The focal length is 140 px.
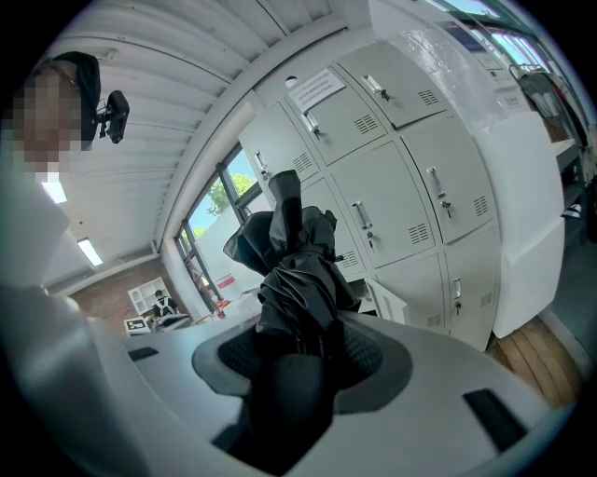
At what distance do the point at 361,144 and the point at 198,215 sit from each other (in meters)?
2.99

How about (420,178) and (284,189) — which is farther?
(420,178)

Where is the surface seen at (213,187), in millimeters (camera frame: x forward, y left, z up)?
(2028, 1413, 882)

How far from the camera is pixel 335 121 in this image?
1.509ft

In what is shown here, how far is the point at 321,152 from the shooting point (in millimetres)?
522

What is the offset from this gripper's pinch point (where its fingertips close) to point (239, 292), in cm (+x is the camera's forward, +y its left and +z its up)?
(144.7, 70.4, -55.9)

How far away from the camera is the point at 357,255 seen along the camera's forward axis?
571mm

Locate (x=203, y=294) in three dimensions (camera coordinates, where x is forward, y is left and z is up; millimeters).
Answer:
(3153, 2496, -1420)

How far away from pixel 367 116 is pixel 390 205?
36.1 cm

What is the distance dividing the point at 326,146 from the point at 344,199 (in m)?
0.23

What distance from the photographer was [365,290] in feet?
2.52

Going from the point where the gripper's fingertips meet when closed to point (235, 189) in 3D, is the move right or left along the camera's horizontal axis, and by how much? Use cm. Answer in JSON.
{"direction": "left", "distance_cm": 88.3}

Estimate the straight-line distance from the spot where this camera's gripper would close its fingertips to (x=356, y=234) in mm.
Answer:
514

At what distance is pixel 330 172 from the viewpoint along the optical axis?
0.53m

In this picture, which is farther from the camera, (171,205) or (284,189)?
(171,205)

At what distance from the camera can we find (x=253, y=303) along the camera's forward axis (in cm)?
159.0

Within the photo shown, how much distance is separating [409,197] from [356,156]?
249mm

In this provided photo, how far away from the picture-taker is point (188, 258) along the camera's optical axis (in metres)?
2.96

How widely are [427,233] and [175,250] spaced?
4.58m

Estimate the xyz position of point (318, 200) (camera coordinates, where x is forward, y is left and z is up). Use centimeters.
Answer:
(58.4, -8.5, 17.3)

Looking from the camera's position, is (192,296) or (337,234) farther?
(192,296)

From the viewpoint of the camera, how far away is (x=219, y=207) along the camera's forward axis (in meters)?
2.06

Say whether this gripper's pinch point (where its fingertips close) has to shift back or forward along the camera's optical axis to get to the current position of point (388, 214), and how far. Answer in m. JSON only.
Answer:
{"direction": "forward", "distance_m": 0.372}

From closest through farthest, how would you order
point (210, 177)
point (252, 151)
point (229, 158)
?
point (252, 151) → point (229, 158) → point (210, 177)

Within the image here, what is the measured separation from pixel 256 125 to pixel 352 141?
506 millimetres

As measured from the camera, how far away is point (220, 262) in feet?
4.93

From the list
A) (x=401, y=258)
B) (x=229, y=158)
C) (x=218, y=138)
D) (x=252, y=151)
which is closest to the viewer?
(x=401, y=258)
